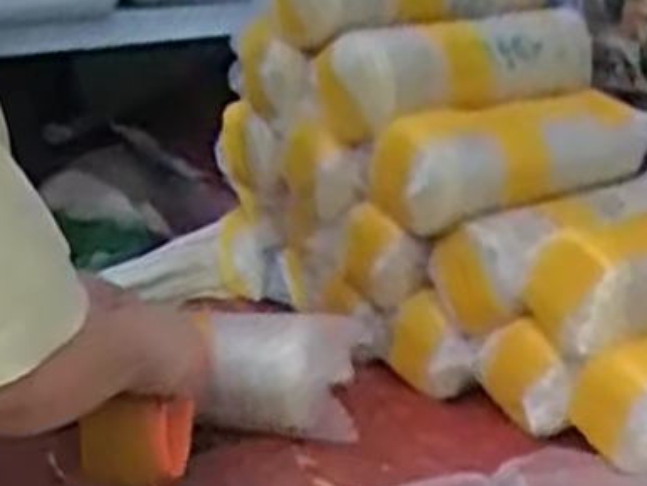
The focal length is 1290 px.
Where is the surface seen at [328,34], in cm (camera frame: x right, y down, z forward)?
(0.4, -17.6, 109.2)

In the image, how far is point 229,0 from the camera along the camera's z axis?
140.2 cm

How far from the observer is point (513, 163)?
3.470 feet

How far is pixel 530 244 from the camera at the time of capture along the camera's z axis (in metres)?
0.97

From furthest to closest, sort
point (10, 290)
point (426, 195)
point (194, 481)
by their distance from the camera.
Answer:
point (426, 195), point (194, 481), point (10, 290)

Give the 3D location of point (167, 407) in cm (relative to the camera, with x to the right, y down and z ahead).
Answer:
(-10.6, 11.2, 86.6)

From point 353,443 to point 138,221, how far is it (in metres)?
0.53

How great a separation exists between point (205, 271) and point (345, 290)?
227 millimetres

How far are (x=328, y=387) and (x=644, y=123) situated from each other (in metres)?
0.37

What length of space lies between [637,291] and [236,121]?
45.9 centimetres

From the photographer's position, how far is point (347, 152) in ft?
3.58

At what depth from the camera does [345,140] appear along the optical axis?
1136mm

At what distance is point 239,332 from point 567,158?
0.32m

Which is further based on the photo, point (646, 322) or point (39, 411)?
point (646, 322)

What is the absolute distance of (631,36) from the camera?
4.138 ft

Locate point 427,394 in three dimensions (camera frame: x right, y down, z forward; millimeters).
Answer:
(88, 128, 1093)

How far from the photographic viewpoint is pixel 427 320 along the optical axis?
1.08 metres

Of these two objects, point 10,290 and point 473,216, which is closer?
point 10,290

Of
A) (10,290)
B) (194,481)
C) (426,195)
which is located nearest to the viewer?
(10,290)

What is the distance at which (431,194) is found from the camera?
1.03m

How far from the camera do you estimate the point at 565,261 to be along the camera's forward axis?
0.96 metres

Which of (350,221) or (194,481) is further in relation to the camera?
(350,221)

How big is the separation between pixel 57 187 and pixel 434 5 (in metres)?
0.54
